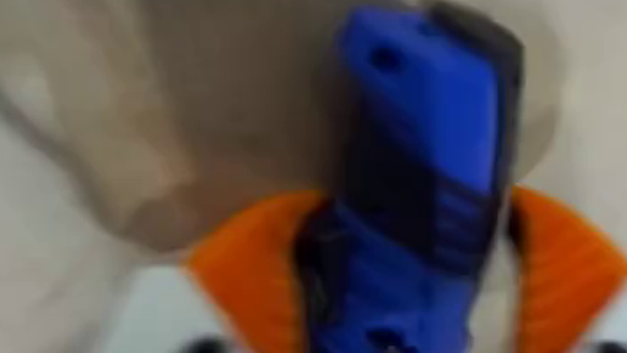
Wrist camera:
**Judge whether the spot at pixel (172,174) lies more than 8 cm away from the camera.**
Yes.

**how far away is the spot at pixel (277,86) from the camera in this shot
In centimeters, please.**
I'd estimate 17.7 cm.

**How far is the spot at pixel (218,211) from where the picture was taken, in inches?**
Somewhere near 7.7 in.

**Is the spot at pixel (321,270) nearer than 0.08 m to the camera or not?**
No.

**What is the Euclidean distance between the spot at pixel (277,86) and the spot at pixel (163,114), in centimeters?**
Close to 3.0 cm.

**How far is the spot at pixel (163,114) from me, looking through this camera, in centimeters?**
Maybe 17.5 cm.

